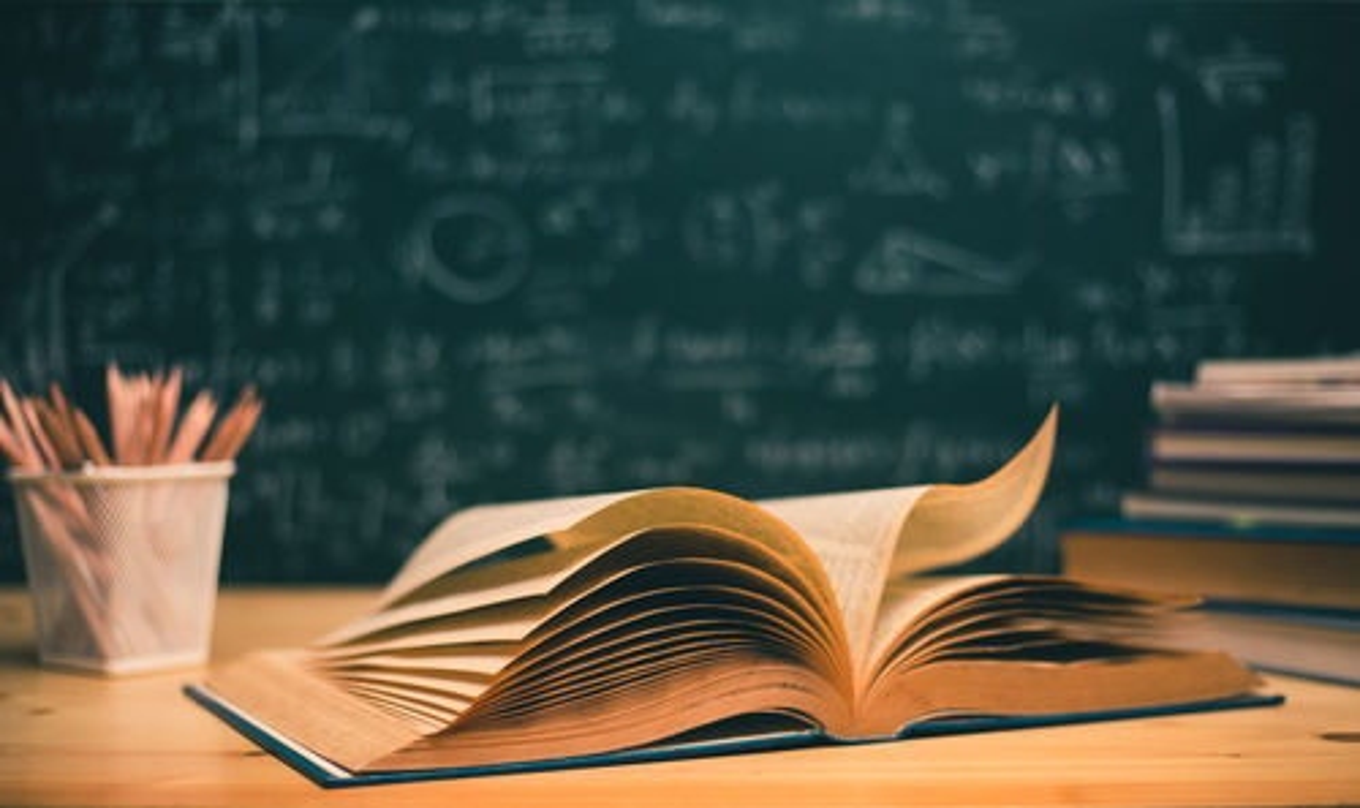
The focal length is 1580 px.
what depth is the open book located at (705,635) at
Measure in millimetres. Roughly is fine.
518
